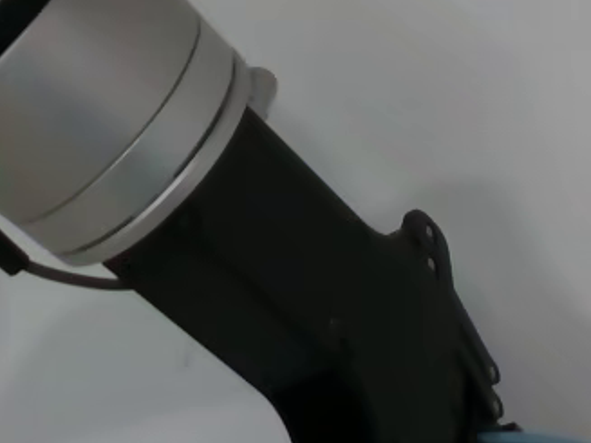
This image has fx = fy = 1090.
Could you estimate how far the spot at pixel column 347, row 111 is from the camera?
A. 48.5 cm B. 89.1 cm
A.
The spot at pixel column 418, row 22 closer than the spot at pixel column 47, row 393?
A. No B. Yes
A.
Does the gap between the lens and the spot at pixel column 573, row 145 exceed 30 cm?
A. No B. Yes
B.
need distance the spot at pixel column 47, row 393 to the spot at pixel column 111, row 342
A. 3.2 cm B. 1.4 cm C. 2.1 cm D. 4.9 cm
A.
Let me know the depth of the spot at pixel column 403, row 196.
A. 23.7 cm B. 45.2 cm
B.
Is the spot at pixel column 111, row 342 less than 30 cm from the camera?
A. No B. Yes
A.
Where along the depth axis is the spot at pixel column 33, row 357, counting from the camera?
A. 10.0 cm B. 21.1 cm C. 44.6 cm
C.
